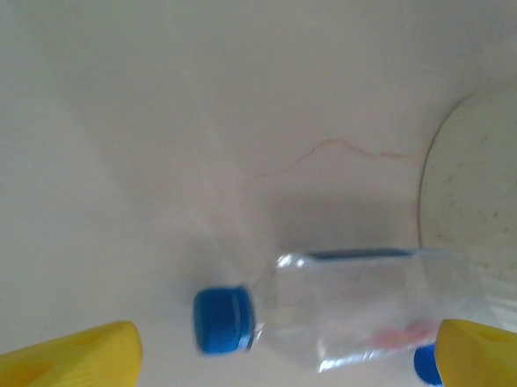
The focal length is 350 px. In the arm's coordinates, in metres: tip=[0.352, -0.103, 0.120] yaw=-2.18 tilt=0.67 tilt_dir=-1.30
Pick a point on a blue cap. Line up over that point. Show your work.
Blue cap: at (223, 311)
Going straight down, the gripper lands at: (220, 296)
Offset right in the image ~ 0.000 m
Offset up in the image ~ -0.006 m
Image right, in the arm's axes = (cos(yaw), sin(yaw)) = (cos(-2.18), sin(-2.18)) = (-0.572, -0.820)
Image up, in the arm's axes = (-sin(yaw), cos(yaw)) = (0.820, -0.572)
Move = offset right * image right + offset up * image up = 0.000 * (-0.572, -0.820) + (-0.006) * (0.820, -0.572) = (-0.005, 0.003) m
New position = tip + move = (0.352, -0.103) + (-0.005, 0.003) = (0.347, -0.100) m
Distance to move = sqrt((-0.005)**2 + 0.003**2) = 0.006 m
Already lined up (within 0.02 m)? 0.006 < 0.02, so yes
